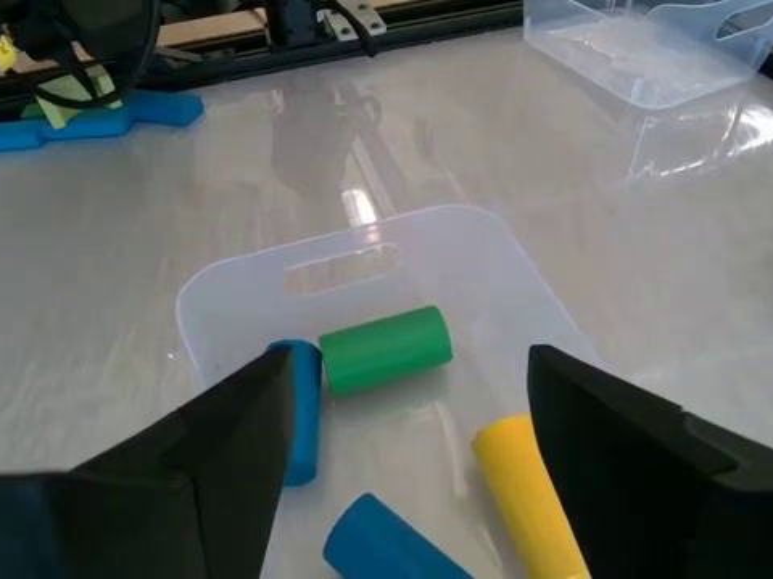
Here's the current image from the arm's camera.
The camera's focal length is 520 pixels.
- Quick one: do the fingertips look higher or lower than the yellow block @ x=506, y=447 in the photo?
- higher
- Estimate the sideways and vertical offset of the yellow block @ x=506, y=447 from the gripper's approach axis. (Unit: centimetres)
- right 4.7 centimetres; down 7.7 centimetres
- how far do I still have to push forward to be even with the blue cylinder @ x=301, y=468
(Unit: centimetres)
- 7.8 centimetres
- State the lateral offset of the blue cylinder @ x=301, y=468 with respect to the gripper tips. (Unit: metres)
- left 0.035 metres
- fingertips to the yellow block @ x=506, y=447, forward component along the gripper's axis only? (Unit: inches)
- 3.0 inches
